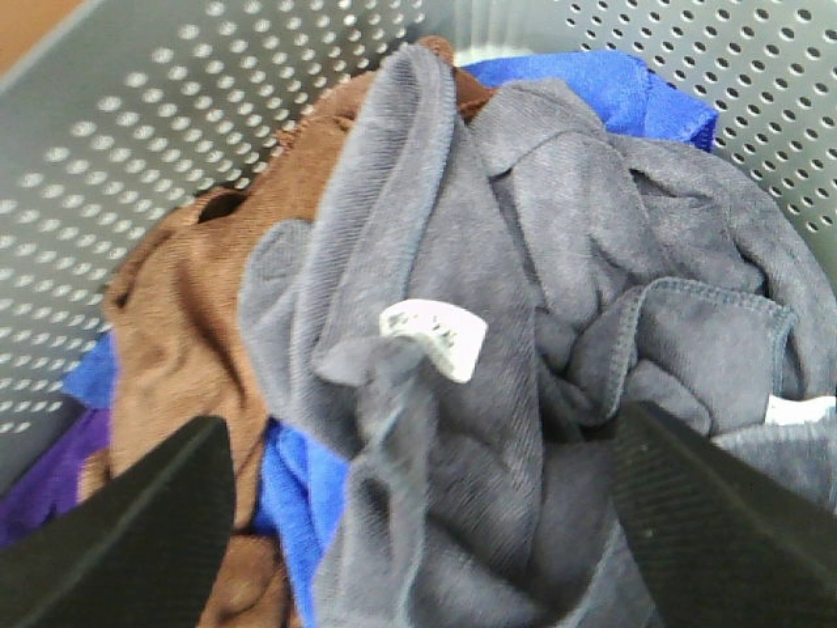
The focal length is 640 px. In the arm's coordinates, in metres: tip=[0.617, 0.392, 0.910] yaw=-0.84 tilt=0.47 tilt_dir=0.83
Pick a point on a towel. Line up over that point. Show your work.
Towel: pixel (549, 315)
Going straight down, the gripper lands at: (418, 438)
Gap right in the image ≈ 0.048 m
Gap up in the image ≈ 0.034 m
Image right, in the arm's axes = (cos(yaw), sin(yaw)) = (cos(-0.84), sin(-0.84)) = (0.667, -0.745)
Image up, in the arm's axes = (-sin(yaw), cos(yaw)) = (0.745, 0.667)
Move = gap right × image right + gap up × image up = 0.048 × (0.667, -0.745) + 0.034 × (0.745, 0.667) = (0.057, -0.013) m
Target = tip + move = (0.617, 0.392) + (0.057, -0.013) = (0.674, 0.379) m
Distance to move = √(0.057² + (-0.013)²) = 0.058 m
Lined up before the move (within 0.02 m)? 0.058 ≥ 0.02, so no
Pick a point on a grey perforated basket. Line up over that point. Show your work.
Grey perforated basket: pixel (145, 118)
Going straight down, the gripper lands at: (418, 438)
Gap right in the image ≈ -0.089 m
Gap up in the image ≈ 0.091 m
Image right, in the arm's axes = (cos(yaw), sin(yaw)) = (cos(-0.84), sin(-0.84)) = (0.667, -0.745)
Image up, in the arm's axes = (-sin(yaw), cos(yaw)) = (0.745, 0.667)
Move = gap right × image right + gap up × image up = -0.089 × (0.667, -0.745) + 0.091 × (0.745, 0.667) = (0.008, 0.127) m
Target = tip + move = (0.617, 0.392) + (0.008, 0.127) = (0.625, 0.519) m
Distance to move = √(0.008² + 0.127²) = 0.127 m
Lined up before the move (within 0.02 m)? 0.127 ≥ 0.02, so no
